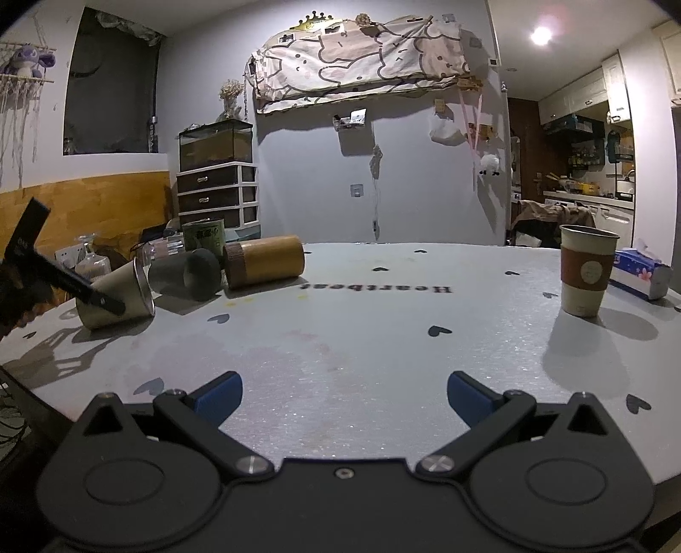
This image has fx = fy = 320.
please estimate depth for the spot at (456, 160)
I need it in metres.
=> 1.173m
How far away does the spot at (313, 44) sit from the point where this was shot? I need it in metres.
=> 1.085m
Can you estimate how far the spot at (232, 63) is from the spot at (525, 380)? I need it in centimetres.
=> 170.6cm
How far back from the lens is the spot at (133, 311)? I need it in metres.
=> 0.337m
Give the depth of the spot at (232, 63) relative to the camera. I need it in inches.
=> 46.4in
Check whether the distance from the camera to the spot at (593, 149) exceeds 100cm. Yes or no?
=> yes
